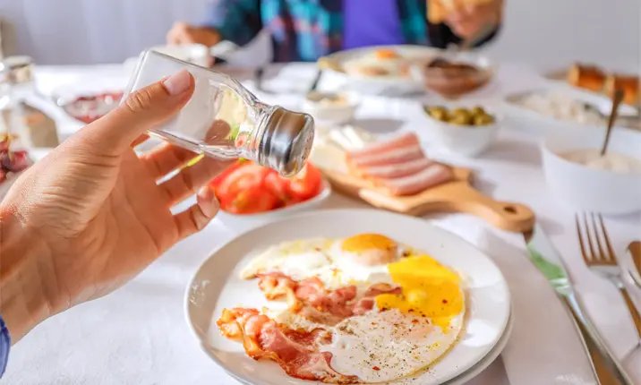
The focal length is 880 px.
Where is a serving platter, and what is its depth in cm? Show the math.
Position in the image: (439, 200)
Edges: (324, 175), (534, 216)
Size in pixels = √((534 - 324)² + (216 - 175)²) = 214 px
Real size ≈ 26.4 cm
Distance from the camera = focal length × real size / size in pixels = 880 × 26.4 / 214 = 108.6 cm
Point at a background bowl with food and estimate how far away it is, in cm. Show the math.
Position in the image: (380, 68)
Edges: (321, 67), (437, 55)
Size in pixels = √((437 - 321)² + (67 - 55)²) = 117 px
Real size ≈ 20.6 cm
Distance from the camera = focal length × real size / size in pixels = 880 × 20.6 / 117 = 154.9 cm
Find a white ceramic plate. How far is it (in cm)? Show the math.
Position in the image: (568, 91)
Edges: (503, 104), (636, 109)
Size in pixels = √((636 - 503)² + (109 - 104)²) = 133 px
Real size ≈ 20.9 cm
Distance from the camera = focal length × real size / size in pixels = 880 × 20.9 / 133 = 138.3 cm
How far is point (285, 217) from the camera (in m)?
1.05
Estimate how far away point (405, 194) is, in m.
1.10
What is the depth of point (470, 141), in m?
1.22
